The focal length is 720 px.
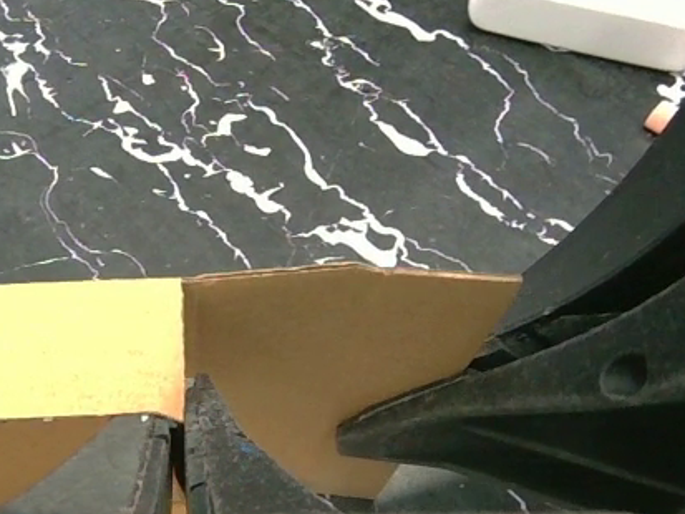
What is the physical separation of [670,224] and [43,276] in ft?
0.71

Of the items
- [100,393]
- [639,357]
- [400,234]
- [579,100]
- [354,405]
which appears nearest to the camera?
[100,393]

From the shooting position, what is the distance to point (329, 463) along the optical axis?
0.21 m

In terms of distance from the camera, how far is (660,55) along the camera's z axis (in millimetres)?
365

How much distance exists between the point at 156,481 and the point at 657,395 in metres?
0.09

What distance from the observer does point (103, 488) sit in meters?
0.08

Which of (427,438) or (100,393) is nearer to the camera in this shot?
(100,393)

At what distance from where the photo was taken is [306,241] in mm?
296

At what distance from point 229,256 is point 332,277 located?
0.516 ft

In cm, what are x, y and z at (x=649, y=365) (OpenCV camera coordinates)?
(5.3, 2.0, 13.9)

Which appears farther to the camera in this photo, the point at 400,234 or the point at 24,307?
the point at 400,234

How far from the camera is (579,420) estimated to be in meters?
0.17

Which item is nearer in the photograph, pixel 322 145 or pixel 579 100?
pixel 322 145

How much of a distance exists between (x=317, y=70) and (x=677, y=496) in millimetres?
245

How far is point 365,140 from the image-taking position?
1.083ft

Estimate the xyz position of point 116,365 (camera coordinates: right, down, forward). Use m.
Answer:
(-0.036, 0.018, 0.111)

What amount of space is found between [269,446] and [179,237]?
0.390 ft

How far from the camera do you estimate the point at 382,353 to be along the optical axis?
162 mm

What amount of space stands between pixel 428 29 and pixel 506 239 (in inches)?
4.95

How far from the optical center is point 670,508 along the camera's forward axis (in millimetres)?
170

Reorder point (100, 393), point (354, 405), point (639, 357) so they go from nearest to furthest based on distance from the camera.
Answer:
point (100, 393) → point (639, 357) → point (354, 405)

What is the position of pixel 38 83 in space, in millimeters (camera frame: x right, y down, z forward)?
(-145, -84, 327)

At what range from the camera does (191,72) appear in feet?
1.12
